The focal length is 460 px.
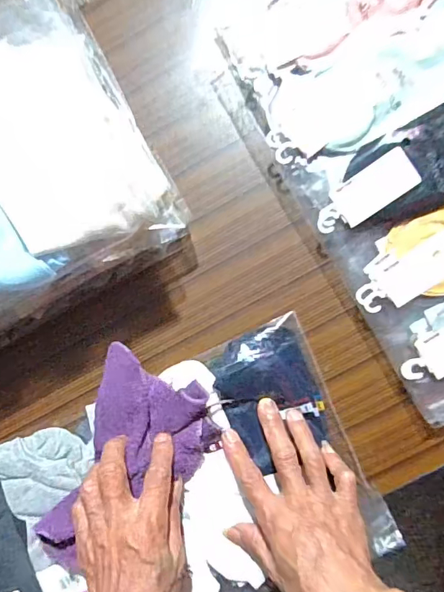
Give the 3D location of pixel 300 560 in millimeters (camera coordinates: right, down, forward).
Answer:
(61, 208, 351)

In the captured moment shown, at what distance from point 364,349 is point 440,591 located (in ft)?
3.35

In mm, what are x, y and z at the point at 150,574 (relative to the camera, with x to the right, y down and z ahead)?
(-56, 216, 344)

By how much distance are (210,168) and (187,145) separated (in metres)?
0.03

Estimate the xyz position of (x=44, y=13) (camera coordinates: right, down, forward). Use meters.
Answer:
(-0.149, -0.234, 0.393)

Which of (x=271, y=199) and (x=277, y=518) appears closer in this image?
(x=277, y=518)

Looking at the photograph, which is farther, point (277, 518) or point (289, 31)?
point (289, 31)

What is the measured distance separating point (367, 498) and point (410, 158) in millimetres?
317

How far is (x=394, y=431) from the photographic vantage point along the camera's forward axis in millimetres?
448

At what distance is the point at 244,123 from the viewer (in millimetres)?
478

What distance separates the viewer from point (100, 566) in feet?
1.17

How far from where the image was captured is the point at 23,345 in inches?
18.77

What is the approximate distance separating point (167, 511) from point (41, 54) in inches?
15.92

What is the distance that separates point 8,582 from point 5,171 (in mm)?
396

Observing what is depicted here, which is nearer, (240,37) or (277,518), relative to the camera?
(277,518)

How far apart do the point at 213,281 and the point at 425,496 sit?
1.01m

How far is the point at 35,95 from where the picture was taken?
39.7 centimetres

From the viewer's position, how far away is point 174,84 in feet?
1.57

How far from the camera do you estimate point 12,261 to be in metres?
0.38

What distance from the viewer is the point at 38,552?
17.33 inches

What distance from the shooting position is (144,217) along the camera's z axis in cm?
37.1
